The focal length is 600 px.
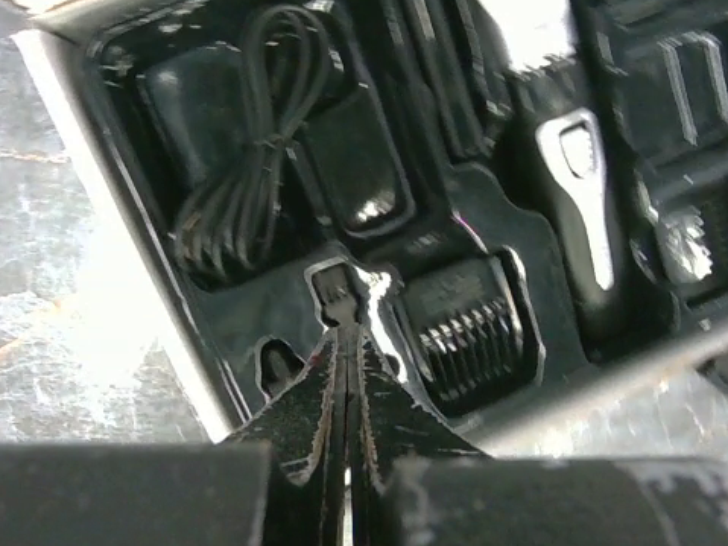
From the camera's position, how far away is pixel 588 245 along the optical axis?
0.812ft

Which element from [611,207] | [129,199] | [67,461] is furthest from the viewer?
[611,207]

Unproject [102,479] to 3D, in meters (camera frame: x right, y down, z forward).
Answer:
(-0.015, 0.012, 0.034)

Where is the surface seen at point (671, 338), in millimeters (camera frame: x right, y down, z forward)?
(132, 28, 256)

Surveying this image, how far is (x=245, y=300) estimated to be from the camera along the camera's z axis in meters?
0.217

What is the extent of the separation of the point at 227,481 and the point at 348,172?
0.736 ft

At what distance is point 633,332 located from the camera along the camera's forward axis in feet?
0.866

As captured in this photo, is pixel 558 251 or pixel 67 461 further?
pixel 558 251

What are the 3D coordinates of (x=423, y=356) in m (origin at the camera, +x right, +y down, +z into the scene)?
(0.024, 0.034, 0.242)

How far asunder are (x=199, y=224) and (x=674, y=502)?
0.621 feet

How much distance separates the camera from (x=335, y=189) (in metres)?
0.251

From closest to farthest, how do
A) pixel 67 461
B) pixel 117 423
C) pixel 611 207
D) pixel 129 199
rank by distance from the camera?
pixel 67 461
pixel 129 199
pixel 611 207
pixel 117 423

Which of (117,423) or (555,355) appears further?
(117,423)

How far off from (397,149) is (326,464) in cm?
19.3

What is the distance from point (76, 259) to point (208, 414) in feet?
0.314

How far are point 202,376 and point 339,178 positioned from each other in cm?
9.8

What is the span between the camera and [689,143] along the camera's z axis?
25.1 centimetres

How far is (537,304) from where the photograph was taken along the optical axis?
24.3cm

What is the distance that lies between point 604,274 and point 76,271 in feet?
0.743

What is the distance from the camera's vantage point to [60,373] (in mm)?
260

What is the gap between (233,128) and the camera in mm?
242

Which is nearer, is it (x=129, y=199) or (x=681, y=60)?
(x=129, y=199)

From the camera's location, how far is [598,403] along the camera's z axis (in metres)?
0.254
